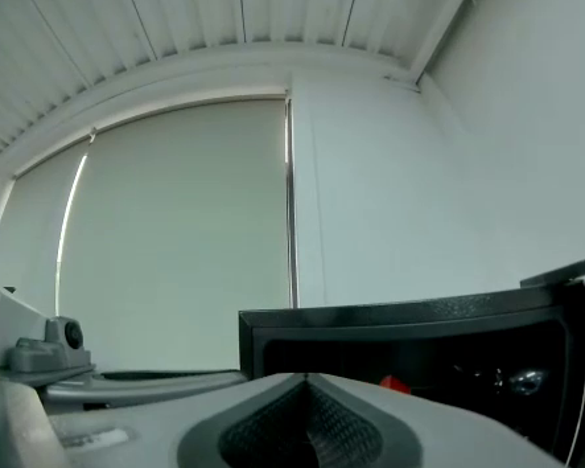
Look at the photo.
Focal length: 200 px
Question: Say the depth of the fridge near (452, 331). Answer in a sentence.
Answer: The fridge near (452, 331) sits 13.0 centimeters from the camera.

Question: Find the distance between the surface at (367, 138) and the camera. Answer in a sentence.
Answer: The depth of the surface at (367, 138) is 106.4 centimeters.

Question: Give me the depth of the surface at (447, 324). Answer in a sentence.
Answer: The surface at (447, 324) sits 13.4 centimeters from the camera.

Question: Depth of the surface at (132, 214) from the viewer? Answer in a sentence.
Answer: Relative to the camera, the surface at (132, 214) sits at a depth of 107.2 centimeters.

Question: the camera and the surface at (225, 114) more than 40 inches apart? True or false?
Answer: true

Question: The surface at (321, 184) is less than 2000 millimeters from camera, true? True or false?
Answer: true

